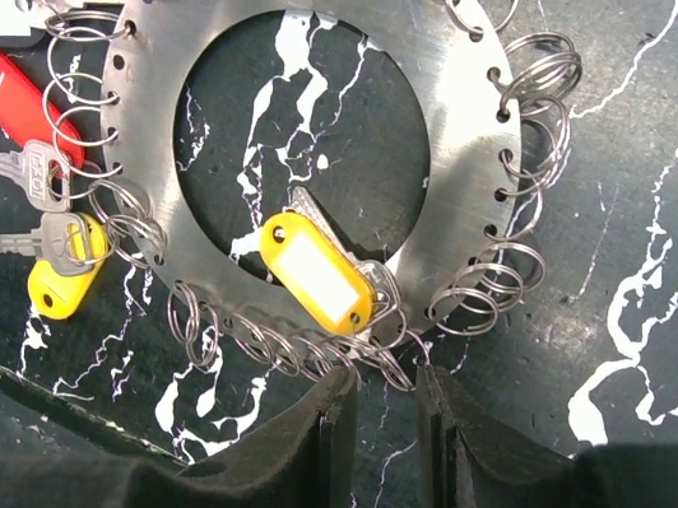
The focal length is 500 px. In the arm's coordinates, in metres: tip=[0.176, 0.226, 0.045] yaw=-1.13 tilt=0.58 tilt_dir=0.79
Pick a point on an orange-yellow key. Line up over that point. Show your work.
Orange-yellow key: pixel (317, 274)
Going straight down, the gripper lands at: (390, 330)
Error right in the image ≈ -0.023 m
Error up in the image ≈ 0.021 m
Image right, in the arm's axes = (cos(yaw), sin(yaw)) = (cos(-1.13), sin(-1.13)) = (0.427, -0.904)
Image up, in the arm's axes = (-sin(yaw), cos(yaw)) = (0.904, 0.427)
Move = error right * image right + error up * image up = -0.023 * (0.427, -0.904) + 0.021 * (0.904, 0.427) = (0.009, 0.030) m
Goal = tip + move = (0.176, 0.226) + (0.009, 0.030) = (0.185, 0.256) m
Length of the move = sqrt(0.009^2 + 0.030^2) = 0.031 m
Lined up to begin with (within 0.02 m)? 0.031 >= 0.02, so no
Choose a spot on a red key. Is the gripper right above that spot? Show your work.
Red key: pixel (15, 98)
Going straight down, the gripper lands at: (390, 330)
Error right in the image ≈ -0.132 m
Error up in the image ≈ 0.077 m
Image right, in the arm's axes = (cos(yaw), sin(yaw)) = (cos(-1.13), sin(-1.13)) = (0.427, -0.904)
Image up, in the arm's axes = (-sin(yaw), cos(yaw)) = (0.904, 0.427)
Move = error right * image right + error up * image up = -0.132 * (0.427, -0.904) + 0.077 * (0.904, 0.427) = (0.013, 0.152) m
Goal = tip + move = (0.176, 0.226) + (0.013, 0.152) = (0.189, 0.378) m
Length of the move = sqrt(0.013^2 + 0.152^2) = 0.153 m
Lined up (within 0.02 m)? 0.153 >= 0.02, so no
